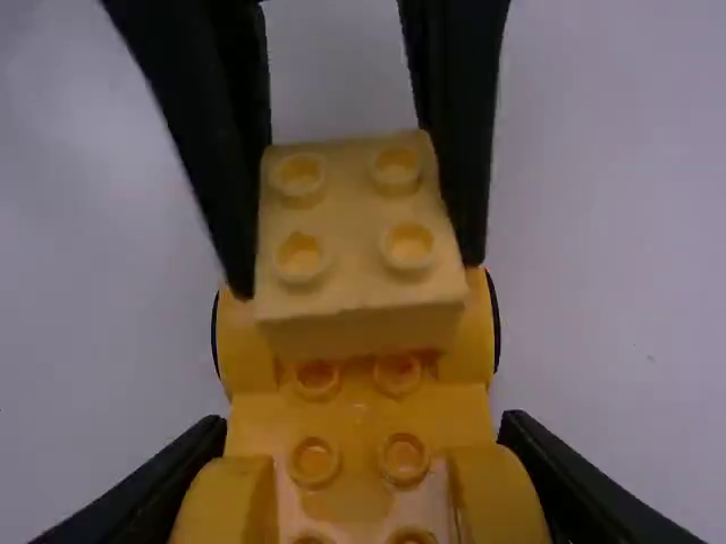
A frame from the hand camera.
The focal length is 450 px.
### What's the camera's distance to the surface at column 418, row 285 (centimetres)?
6.8

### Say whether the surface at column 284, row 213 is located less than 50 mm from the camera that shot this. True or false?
False

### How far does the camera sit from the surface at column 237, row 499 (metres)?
0.065

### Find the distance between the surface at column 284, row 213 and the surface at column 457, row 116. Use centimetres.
3.2

